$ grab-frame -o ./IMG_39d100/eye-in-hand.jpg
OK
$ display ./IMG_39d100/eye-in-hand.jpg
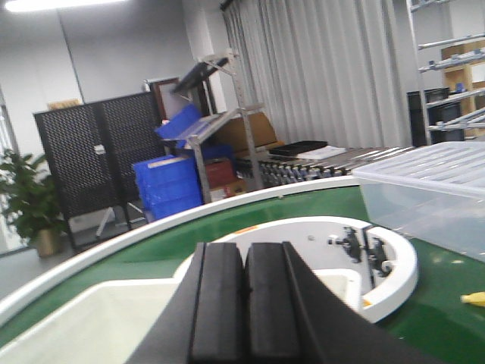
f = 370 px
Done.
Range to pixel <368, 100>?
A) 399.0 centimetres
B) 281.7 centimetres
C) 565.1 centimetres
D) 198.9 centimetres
B
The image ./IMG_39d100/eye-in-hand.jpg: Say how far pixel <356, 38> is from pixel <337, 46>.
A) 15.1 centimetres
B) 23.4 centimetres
B
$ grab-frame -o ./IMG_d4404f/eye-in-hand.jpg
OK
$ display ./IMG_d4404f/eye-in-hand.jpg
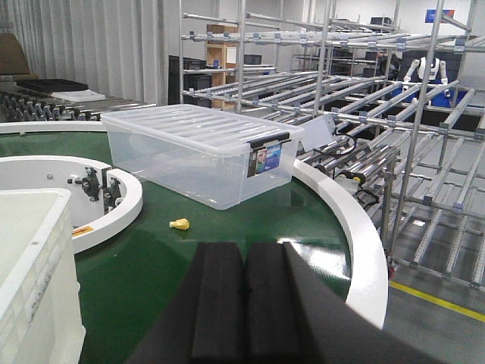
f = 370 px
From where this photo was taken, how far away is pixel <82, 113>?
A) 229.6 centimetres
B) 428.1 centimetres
A
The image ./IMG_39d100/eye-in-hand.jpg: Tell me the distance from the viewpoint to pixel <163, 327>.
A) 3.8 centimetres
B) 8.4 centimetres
B
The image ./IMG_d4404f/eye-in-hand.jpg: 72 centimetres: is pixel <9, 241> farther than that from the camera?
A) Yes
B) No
B
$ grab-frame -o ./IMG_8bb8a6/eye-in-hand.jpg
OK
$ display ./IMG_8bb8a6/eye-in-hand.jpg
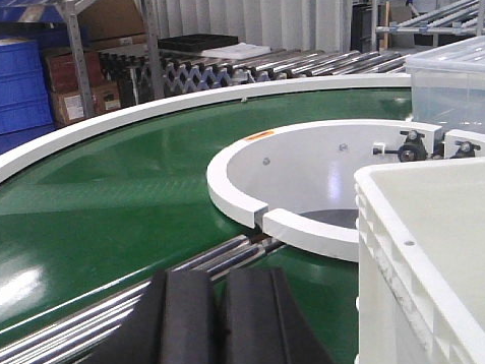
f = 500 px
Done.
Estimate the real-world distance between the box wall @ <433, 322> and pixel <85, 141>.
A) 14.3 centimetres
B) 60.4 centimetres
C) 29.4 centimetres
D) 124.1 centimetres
D
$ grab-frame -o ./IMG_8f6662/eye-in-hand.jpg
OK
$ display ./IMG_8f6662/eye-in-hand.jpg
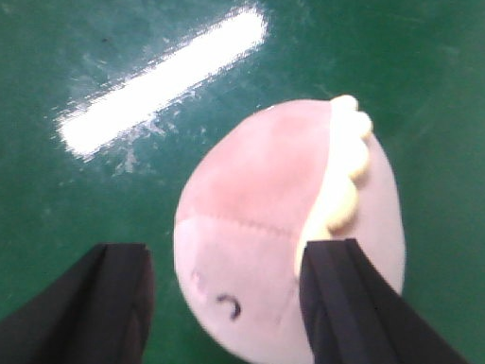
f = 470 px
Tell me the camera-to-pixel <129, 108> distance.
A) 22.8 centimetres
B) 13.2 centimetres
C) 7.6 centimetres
A
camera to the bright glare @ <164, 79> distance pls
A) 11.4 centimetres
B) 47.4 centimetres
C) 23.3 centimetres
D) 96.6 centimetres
C
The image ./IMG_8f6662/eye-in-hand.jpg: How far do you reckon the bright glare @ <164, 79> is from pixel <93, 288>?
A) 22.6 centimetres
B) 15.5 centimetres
B
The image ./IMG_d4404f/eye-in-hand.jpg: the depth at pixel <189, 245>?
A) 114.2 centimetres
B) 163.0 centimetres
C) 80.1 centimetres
C
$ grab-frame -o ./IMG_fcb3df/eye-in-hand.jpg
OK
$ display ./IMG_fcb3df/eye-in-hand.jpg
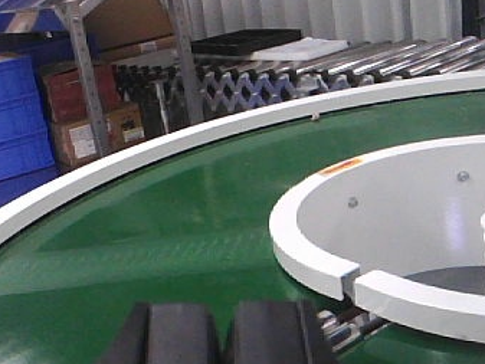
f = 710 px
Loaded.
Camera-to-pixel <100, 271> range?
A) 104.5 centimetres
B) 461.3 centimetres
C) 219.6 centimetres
A
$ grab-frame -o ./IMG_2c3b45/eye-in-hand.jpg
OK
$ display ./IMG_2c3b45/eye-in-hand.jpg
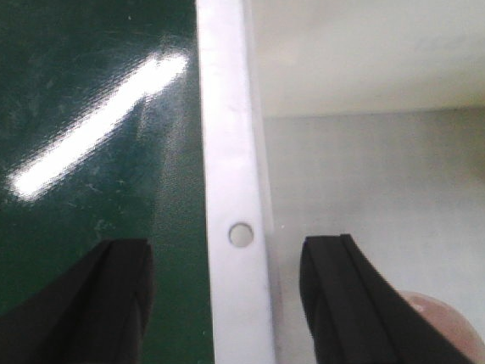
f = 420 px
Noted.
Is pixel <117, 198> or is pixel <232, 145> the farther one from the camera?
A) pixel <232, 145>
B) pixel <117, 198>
B
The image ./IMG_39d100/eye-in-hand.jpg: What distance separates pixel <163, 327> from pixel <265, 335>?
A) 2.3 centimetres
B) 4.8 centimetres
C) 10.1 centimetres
A
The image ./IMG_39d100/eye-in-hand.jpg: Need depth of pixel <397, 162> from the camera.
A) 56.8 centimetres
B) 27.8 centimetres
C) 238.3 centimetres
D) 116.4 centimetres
D
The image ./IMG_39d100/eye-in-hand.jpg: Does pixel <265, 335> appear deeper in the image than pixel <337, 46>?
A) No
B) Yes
A
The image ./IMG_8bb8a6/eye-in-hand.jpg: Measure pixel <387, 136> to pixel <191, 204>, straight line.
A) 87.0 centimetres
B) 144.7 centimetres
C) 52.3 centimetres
C
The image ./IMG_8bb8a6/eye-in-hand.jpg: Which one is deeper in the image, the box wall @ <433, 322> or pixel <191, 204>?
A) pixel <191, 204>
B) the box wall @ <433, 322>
A
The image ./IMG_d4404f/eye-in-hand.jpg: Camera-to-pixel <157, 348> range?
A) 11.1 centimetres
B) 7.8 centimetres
B
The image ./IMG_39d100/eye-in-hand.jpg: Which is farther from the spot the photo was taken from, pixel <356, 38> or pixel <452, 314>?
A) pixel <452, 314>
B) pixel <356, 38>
B
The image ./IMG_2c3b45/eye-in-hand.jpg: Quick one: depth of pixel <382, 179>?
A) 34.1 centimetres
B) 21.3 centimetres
A
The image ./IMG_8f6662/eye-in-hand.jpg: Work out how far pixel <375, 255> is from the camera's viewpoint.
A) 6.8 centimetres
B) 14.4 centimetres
B
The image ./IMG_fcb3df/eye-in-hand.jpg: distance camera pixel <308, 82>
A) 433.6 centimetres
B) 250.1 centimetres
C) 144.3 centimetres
B
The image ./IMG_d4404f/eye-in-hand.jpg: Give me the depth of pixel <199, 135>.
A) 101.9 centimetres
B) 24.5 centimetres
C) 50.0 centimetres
A
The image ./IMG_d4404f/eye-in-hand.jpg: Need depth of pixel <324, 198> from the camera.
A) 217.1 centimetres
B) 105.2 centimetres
B
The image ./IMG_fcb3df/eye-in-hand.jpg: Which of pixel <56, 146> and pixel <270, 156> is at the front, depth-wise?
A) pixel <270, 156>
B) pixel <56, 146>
A
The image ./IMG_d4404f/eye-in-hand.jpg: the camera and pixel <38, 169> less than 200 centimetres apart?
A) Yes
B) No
A
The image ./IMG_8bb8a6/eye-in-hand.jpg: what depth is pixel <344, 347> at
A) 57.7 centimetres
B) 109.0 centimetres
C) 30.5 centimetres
A
